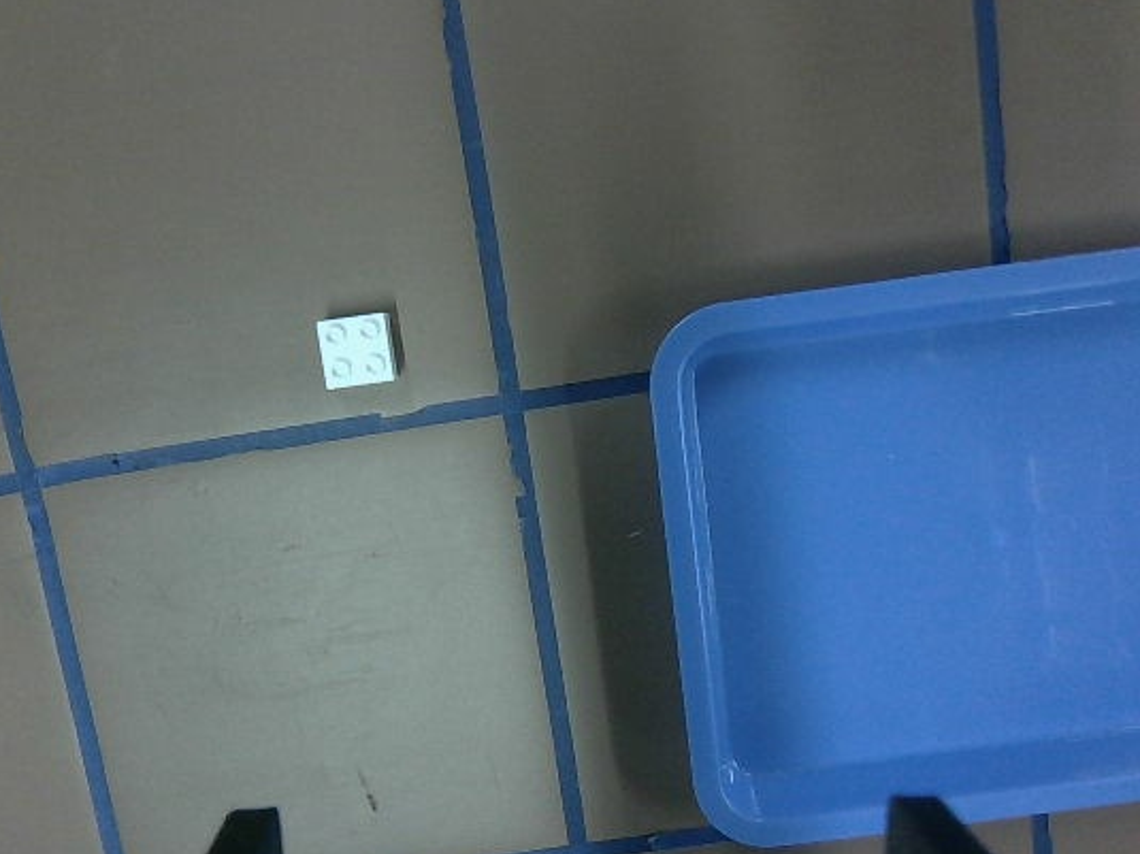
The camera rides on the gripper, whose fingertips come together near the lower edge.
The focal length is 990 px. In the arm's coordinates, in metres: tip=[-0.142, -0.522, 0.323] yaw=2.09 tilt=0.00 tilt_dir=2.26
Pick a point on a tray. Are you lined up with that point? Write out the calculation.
Tray: pixel (917, 471)
Going straight down, the gripper lands at: (527, 511)
Gap right in the image ~ 0.191 m
Gap up in the image ~ 0.016 m
Image right, in the arm's axes = (cos(yaw), sin(yaw)) = (cos(2.09), sin(2.09)) = (-0.496, 0.868)
Image up, in the arm's axes = (-sin(yaw), cos(yaw)) = (-0.868, -0.496)
Move = gap right * image right + gap up * image up = 0.191 * (-0.496, 0.868) + 0.016 * (-0.868, -0.496) = (-0.109, 0.158) m
New position = tip + move = (-0.142, -0.522) + (-0.109, 0.158) = (-0.251, -0.364) m
Distance to move = sqrt((-0.109)**2 + 0.158**2) = 0.192 m
Lined up (within 0.02 m)? 0.192 >= 0.02, so no
